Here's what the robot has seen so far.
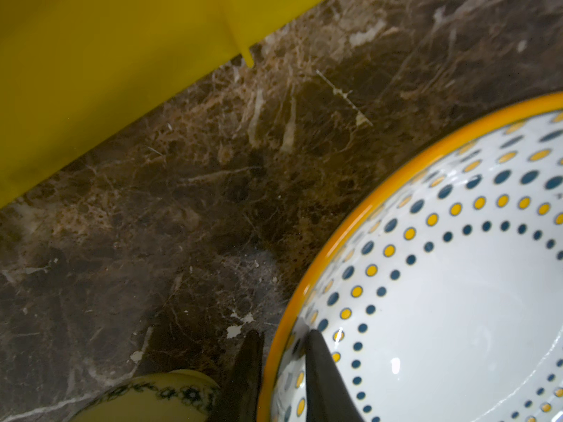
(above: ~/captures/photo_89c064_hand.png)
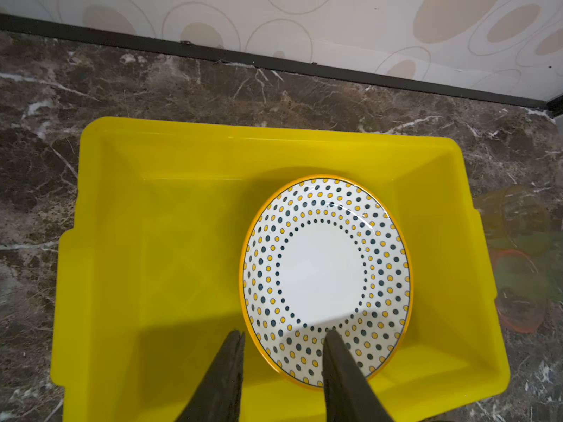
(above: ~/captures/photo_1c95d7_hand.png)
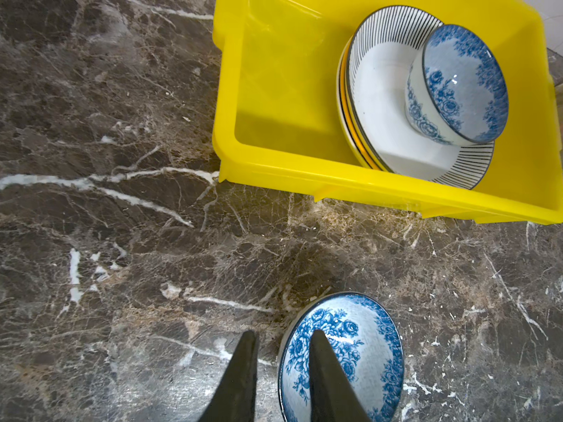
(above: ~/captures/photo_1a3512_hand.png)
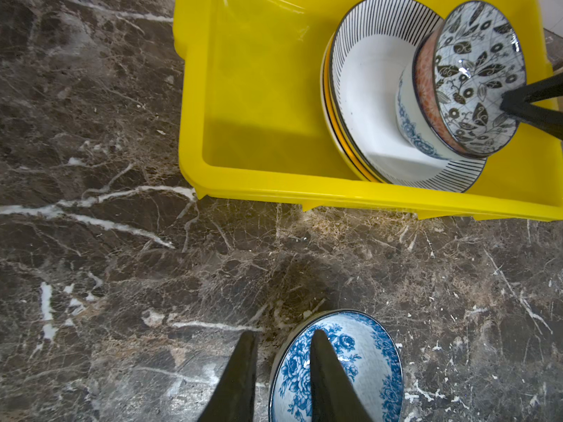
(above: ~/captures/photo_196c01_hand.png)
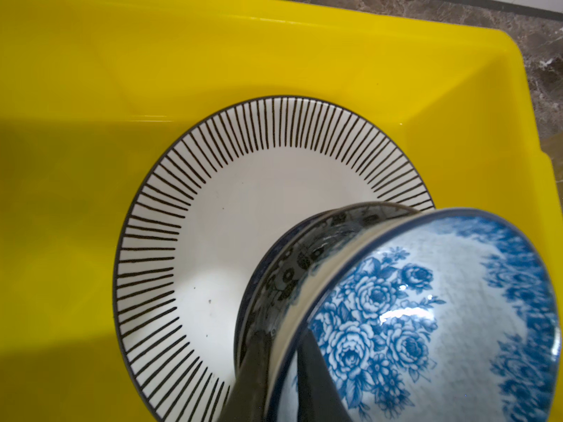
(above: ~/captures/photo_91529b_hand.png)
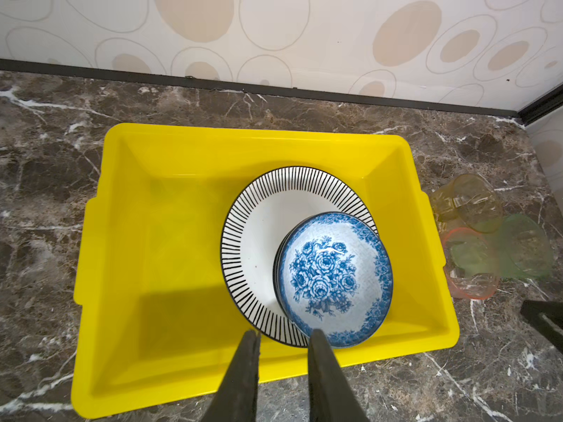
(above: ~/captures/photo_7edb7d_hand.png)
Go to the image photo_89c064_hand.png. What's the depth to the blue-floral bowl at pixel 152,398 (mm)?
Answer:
around 102 millimeters
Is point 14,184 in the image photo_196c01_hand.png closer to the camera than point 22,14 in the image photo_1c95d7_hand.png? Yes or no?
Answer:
yes
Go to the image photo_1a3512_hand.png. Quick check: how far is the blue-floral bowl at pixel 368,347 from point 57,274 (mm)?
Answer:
around 275 millimeters
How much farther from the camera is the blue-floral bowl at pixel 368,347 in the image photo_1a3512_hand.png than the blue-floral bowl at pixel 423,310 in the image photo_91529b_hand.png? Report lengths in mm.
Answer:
108 millimeters
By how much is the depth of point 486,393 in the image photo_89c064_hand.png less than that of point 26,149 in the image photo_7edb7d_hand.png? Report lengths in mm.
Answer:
189 millimeters
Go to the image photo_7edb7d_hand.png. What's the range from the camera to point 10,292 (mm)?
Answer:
around 267 millimeters
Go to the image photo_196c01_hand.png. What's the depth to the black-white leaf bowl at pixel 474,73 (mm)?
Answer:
around 235 millimeters
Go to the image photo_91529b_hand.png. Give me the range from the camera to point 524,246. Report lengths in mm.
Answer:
around 88 millimeters
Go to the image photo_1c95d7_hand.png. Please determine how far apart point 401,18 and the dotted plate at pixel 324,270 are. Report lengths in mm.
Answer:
around 344 millimeters
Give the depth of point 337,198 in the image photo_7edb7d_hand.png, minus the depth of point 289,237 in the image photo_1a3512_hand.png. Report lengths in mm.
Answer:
76 millimeters
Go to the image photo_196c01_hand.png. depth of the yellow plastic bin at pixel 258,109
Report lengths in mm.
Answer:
around 242 millimeters
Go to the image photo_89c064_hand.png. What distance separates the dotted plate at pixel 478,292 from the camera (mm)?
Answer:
around 112 millimeters
